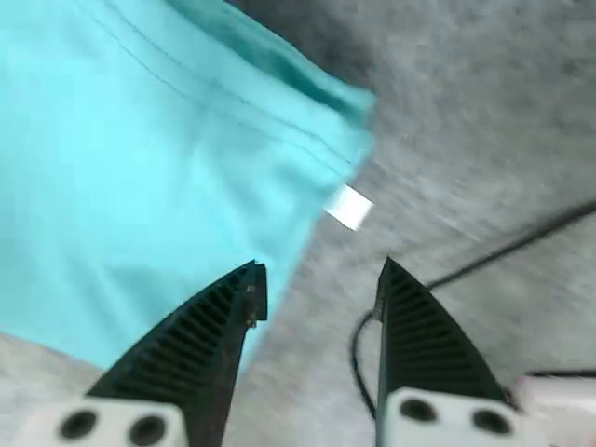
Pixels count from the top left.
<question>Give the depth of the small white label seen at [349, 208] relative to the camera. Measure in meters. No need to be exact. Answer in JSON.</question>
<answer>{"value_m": 0.19}</answer>
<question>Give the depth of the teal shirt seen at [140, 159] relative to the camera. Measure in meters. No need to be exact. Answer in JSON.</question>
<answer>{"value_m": 0.18}</answer>
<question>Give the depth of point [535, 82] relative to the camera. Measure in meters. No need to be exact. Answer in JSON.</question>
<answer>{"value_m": 0.15}</answer>
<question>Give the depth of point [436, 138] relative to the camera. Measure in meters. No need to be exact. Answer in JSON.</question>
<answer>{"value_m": 0.17}</answer>
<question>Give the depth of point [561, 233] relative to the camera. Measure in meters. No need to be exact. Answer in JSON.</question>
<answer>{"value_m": 0.18}</answer>
